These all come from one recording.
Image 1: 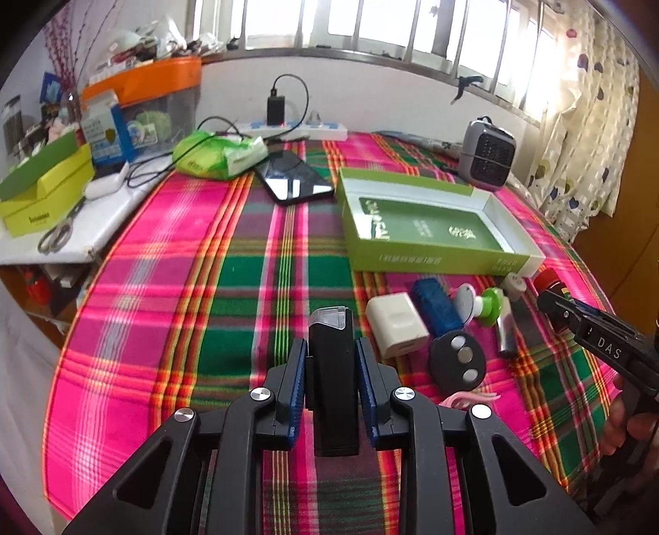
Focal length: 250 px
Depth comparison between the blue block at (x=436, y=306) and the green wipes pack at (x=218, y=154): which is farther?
green wipes pack
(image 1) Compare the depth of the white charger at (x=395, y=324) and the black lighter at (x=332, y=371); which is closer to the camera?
black lighter
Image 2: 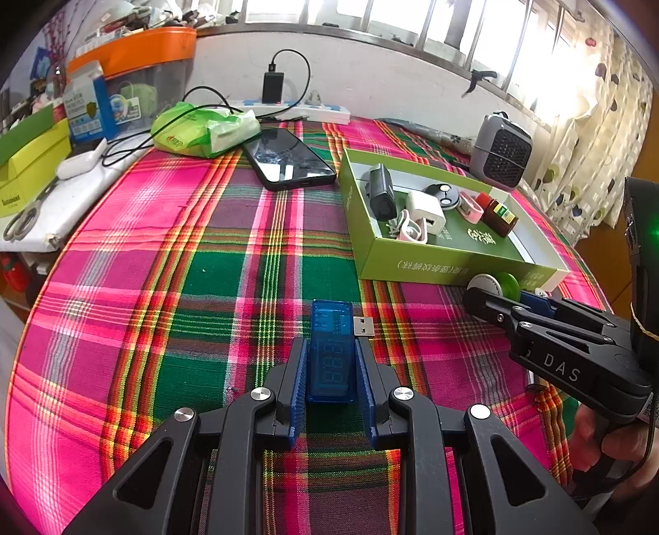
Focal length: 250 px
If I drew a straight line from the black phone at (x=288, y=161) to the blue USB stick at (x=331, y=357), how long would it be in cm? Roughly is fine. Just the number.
21
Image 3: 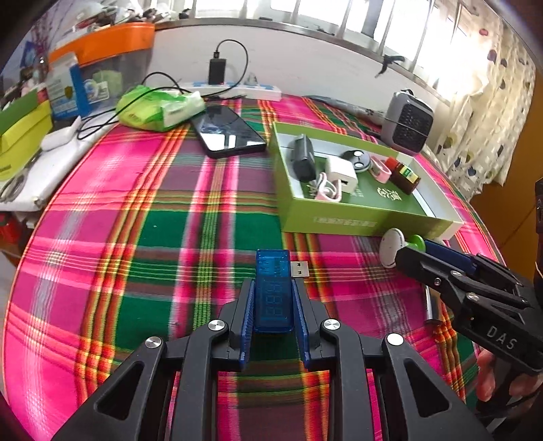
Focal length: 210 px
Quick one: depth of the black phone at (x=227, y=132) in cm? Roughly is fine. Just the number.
24
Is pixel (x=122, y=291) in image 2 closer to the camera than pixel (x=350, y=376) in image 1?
Nope.
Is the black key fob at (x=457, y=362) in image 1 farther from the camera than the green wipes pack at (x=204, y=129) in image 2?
Nope.
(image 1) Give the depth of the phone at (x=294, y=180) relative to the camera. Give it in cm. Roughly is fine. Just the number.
30
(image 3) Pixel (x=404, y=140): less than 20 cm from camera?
Nope.
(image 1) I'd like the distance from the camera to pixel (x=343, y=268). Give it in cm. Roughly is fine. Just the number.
22
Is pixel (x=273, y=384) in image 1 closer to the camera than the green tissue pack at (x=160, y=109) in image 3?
Yep.
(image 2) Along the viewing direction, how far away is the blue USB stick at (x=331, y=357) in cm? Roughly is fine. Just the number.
11
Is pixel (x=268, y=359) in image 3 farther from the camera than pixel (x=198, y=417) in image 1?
Yep.
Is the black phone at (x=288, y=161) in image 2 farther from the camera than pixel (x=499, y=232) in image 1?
Nope.
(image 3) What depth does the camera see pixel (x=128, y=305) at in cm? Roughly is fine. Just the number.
10
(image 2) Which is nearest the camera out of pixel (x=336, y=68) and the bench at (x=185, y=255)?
bench at (x=185, y=255)
